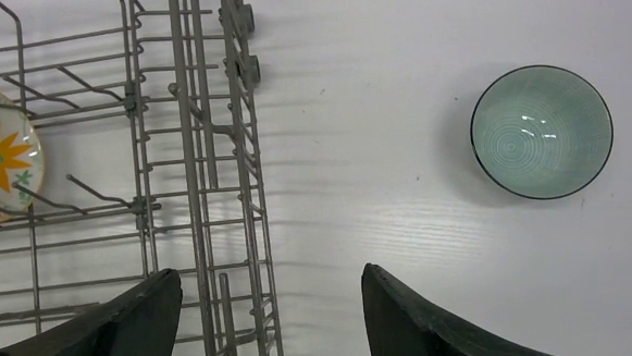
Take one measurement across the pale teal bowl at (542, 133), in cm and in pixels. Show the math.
Real span ≈ 11.0 cm
Opposite edges: (541, 65), (541, 198)
Apparent span = 198 - 65 = 133 px
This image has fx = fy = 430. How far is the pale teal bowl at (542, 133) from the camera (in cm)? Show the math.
Depth = focal length × real span / apparent span = 430 × 11.0 / 133 = 35.6 cm
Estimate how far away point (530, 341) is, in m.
0.392
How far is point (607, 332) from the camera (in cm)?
38.7
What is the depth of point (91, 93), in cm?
42.0
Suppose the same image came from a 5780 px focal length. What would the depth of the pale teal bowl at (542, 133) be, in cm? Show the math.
Depth = focal length × real span / apparent span = 5780 × 11.0 / 133 = 478.0 cm
